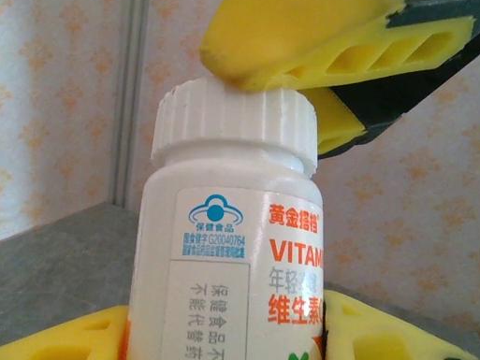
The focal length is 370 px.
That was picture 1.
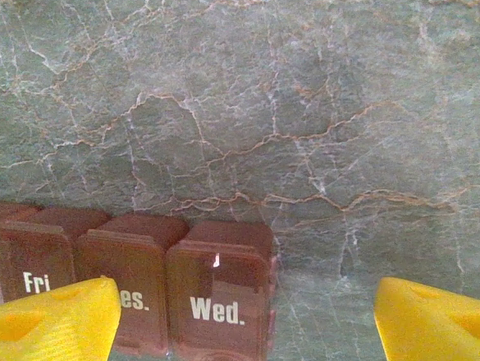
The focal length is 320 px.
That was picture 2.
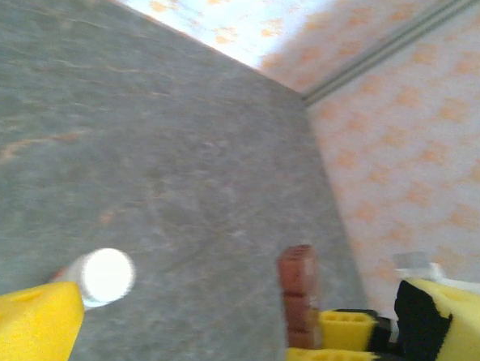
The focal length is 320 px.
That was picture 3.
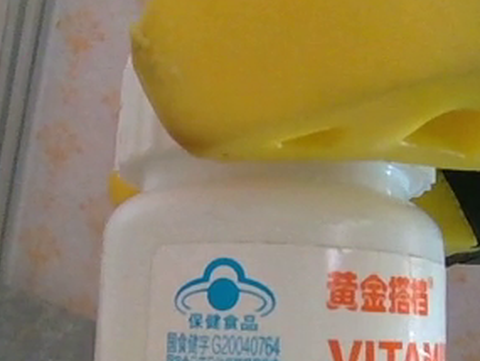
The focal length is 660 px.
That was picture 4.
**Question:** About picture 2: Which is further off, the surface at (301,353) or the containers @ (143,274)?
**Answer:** The surface at (301,353)

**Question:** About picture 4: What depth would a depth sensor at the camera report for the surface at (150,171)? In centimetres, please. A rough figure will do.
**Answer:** 8 centimetres

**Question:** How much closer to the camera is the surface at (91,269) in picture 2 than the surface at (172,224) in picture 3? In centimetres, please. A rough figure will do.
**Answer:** 31 centimetres

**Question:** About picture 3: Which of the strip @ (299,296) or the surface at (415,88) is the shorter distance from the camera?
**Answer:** The strip @ (299,296)

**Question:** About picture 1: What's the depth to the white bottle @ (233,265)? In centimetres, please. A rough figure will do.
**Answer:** 6 centimetres

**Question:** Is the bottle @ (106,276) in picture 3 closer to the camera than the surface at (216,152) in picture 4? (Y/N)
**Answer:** N

